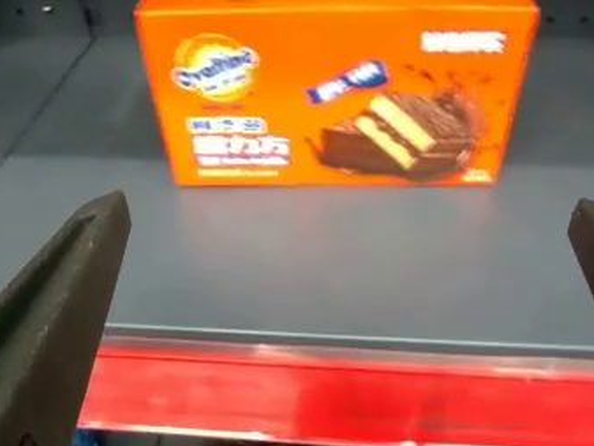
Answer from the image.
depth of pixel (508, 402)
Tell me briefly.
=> 22.6 cm, roughly.
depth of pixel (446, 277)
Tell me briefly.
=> 25.4 cm, roughly.
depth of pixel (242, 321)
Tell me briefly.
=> 24.5 cm, roughly.
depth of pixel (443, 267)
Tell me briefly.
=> 25.9 cm, roughly.
